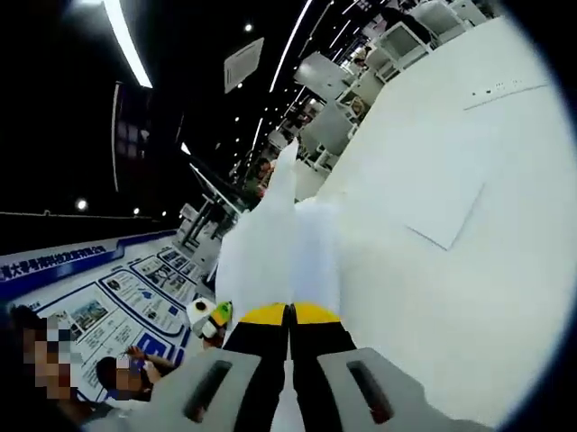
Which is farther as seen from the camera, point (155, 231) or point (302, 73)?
point (302, 73)

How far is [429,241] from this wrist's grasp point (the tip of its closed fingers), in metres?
0.129

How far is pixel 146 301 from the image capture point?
1.595 metres

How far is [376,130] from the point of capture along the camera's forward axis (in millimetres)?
444

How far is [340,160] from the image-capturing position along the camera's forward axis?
0.573 metres

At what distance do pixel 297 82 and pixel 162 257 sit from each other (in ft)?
19.395

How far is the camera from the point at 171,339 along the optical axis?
137.6cm

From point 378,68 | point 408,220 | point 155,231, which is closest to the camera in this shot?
point 408,220

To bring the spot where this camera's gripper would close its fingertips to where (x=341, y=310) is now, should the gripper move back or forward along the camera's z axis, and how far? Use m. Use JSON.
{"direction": "forward", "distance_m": 0.068}

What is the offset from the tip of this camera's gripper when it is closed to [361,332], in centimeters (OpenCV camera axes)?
(5.9, 5.6, 2.2)

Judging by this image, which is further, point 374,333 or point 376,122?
point 376,122

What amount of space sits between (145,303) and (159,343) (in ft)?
1.906

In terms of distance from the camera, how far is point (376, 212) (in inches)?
9.98

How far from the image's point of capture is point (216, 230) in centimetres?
447.2

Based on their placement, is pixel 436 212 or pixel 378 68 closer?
pixel 436 212

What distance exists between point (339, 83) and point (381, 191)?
538.3 cm

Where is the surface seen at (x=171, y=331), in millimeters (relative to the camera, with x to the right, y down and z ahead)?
(-1269, 1232, 1490)

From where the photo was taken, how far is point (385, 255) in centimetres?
19.0

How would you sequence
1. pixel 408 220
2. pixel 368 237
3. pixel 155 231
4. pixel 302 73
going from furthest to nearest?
pixel 302 73 > pixel 155 231 > pixel 368 237 > pixel 408 220

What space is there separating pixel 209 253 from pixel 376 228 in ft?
14.402

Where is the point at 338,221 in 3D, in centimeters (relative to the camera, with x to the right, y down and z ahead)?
(9.2, 0.7, 34.5)

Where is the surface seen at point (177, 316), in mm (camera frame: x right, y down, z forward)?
(-1383, 1218, 1820)

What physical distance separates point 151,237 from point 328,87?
19.474 feet

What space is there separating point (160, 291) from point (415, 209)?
9.297ft

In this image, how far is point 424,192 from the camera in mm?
184

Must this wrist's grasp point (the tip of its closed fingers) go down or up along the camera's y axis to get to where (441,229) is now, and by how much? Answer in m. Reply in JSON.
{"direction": "up", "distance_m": 0.044}

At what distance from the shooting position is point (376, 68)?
222.8 centimetres
